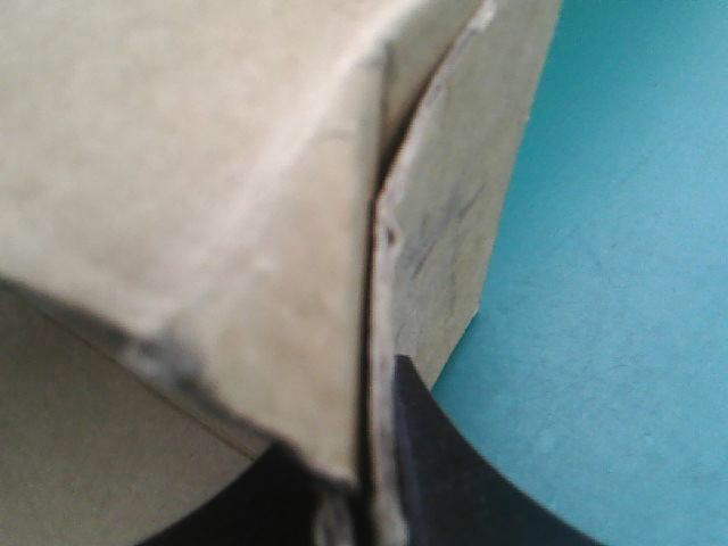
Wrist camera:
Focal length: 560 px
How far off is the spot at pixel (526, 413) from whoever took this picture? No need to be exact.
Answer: 23 centimetres
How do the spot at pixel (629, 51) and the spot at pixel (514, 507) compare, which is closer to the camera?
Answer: The spot at pixel (514, 507)
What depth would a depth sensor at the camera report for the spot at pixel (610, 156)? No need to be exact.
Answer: 27 centimetres
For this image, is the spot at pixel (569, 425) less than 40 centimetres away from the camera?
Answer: Yes
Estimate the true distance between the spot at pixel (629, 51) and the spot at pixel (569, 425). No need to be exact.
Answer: 19 centimetres
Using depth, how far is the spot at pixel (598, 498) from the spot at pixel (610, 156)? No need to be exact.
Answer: 15 centimetres
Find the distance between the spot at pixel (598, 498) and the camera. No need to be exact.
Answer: 21 centimetres
